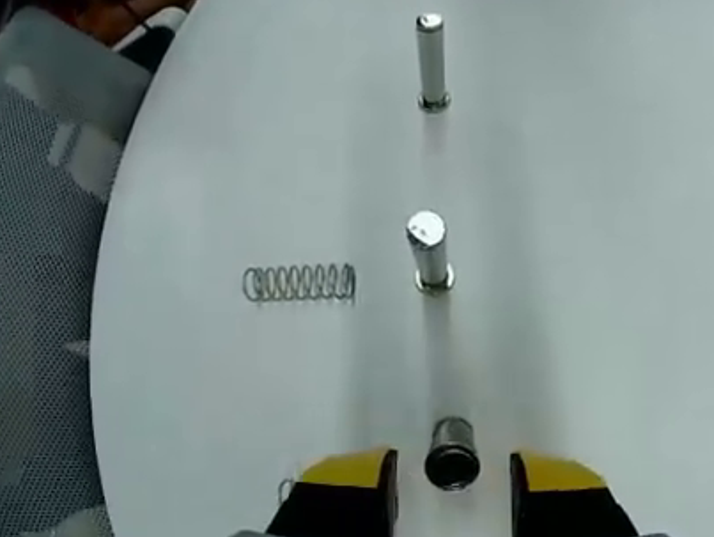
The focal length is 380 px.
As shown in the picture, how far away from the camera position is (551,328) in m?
0.142

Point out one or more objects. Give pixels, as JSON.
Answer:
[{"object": "mesh chair", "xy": [6, 302]}]

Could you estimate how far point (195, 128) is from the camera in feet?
0.746

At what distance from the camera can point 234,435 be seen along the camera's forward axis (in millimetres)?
164

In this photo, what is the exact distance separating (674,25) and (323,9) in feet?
0.910

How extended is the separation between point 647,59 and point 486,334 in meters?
0.218

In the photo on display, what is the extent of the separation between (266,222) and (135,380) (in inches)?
4.82

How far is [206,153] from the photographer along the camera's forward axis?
0.217 metres

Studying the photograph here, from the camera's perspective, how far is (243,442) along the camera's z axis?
162mm

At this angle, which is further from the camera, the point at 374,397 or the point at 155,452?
the point at 155,452

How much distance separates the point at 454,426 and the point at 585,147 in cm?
15.1

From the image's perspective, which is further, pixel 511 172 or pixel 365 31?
pixel 365 31

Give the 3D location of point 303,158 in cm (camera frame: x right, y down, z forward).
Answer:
(-3.0, -5.8, 19.5)

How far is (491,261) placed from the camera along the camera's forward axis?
15.6 cm

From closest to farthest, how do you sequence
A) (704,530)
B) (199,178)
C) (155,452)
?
(704,530) < (155,452) < (199,178)

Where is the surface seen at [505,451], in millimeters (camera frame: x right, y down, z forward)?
(59, 76, 133)

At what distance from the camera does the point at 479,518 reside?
12.8 cm

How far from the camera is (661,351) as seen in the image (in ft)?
0.409
